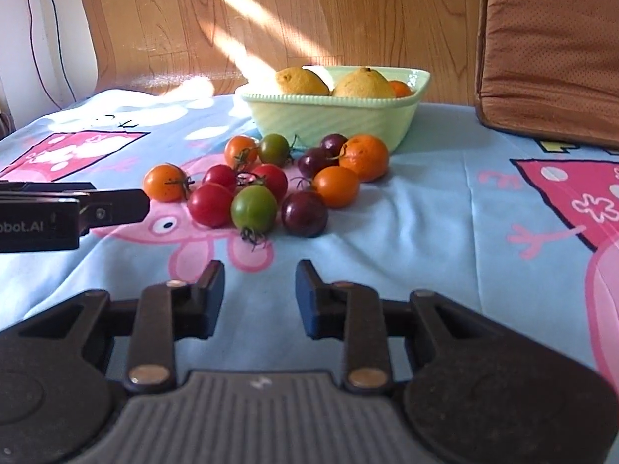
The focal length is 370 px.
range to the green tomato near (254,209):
22.5 centimetres
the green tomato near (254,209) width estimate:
3.1 centimetres
